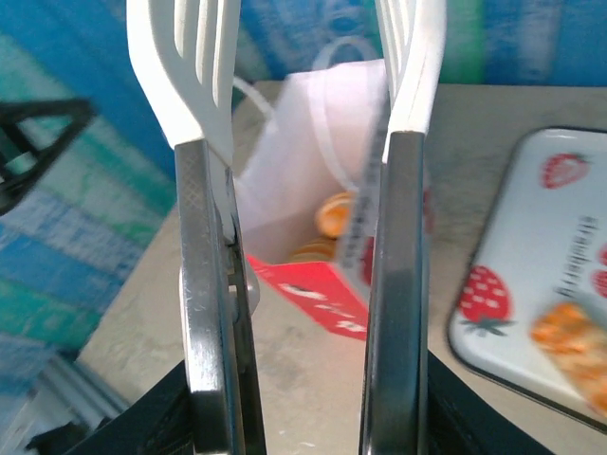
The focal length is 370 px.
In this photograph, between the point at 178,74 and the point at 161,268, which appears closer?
the point at 178,74

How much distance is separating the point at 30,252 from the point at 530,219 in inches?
31.20

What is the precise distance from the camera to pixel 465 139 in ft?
1.90

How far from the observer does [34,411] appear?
26.49 inches

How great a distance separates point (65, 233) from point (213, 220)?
0.75 metres

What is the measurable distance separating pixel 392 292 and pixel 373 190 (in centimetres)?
25.5

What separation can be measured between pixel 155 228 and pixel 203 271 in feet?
2.75

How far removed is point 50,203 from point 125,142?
179 millimetres

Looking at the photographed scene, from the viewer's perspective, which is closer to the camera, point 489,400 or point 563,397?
point 563,397

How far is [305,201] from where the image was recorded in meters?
0.44

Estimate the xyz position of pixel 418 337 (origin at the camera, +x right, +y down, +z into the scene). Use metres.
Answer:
(0.020, 0.019, 0.064)

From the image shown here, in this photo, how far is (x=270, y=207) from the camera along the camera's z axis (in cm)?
38.0

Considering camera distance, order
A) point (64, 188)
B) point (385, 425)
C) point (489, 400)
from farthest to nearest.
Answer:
1. point (64, 188)
2. point (489, 400)
3. point (385, 425)

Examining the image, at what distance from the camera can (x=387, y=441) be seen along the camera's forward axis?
0.200 feet

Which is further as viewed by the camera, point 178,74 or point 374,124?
point 374,124

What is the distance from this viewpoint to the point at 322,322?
0.47 metres

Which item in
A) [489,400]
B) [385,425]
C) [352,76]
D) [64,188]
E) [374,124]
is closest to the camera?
[385,425]

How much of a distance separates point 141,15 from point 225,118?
2.6 centimetres

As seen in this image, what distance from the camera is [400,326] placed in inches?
2.51

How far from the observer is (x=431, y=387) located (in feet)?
0.22

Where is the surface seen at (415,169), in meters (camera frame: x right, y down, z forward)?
(0.021, -0.010, 0.069)

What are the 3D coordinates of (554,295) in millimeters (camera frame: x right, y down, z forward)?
(289, 81, 424)

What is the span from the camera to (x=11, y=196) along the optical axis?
236 millimetres
